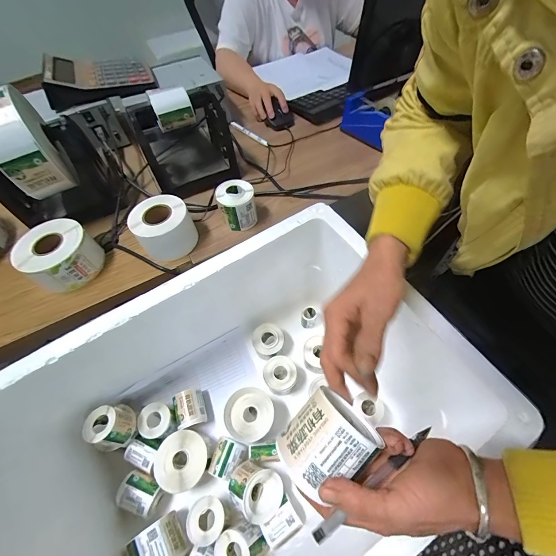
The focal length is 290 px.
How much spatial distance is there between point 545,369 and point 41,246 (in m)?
0.750

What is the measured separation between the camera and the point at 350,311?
0.253 metres

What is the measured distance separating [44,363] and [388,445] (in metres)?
0.400

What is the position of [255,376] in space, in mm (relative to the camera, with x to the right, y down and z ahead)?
(-49, 217, 629)

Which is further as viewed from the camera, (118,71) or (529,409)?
(118,71)

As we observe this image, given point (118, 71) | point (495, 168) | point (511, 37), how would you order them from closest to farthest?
point (511, 37)
point (495, 168)
point (118, 71)

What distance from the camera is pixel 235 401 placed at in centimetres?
52.9

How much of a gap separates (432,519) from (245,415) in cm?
39.3

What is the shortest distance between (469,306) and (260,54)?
801 mm

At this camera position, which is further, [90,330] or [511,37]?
[90,330]

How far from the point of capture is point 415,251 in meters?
0.292

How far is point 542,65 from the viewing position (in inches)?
5.80

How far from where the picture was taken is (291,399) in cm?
58.4

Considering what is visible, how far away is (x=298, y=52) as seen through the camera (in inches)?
31.51

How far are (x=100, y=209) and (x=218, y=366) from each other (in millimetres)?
388

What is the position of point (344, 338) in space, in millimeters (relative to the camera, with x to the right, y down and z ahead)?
(58, 53, 250)

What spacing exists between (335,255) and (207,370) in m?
0.372

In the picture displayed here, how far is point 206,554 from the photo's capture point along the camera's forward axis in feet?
1.435

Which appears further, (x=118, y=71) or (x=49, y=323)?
(x=118, y=71)

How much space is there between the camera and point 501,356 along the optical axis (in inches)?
17.86

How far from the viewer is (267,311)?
637 millimetres

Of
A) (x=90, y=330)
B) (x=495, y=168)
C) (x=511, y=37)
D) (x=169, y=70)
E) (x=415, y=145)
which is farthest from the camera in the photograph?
(x=169, y=70)

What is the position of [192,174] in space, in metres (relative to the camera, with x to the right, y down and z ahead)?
(-0.161, -0.195, 0.535)
